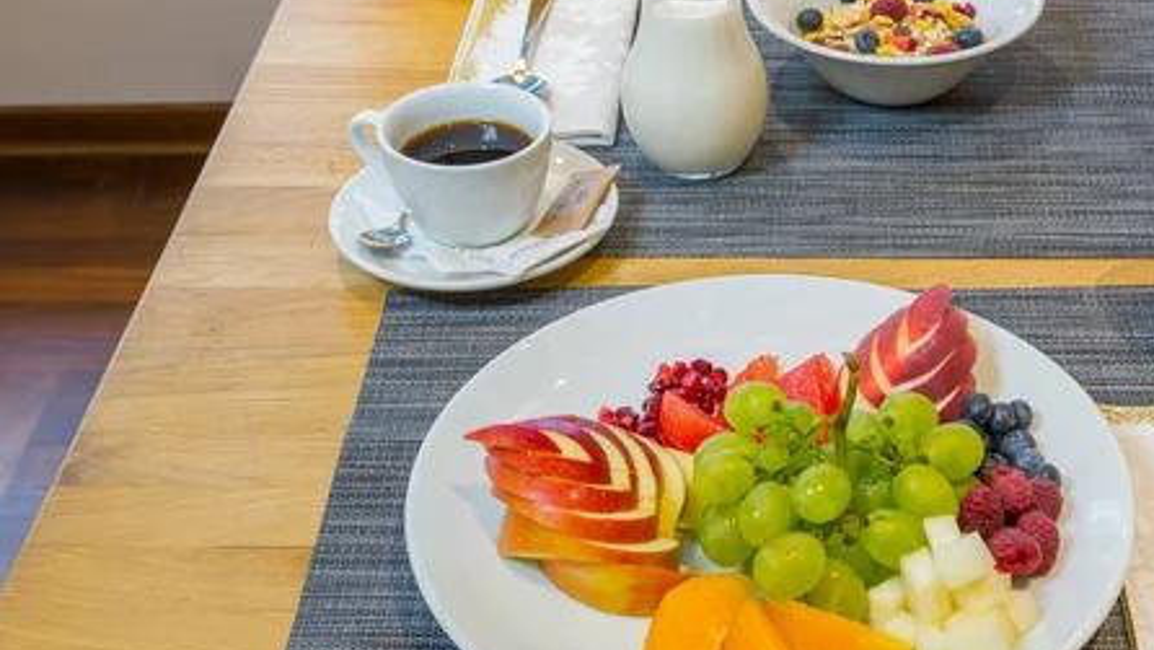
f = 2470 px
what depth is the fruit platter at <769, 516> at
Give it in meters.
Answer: 0.995
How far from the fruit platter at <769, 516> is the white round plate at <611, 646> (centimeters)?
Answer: 8.7
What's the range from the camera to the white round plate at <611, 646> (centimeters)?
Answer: 101.3
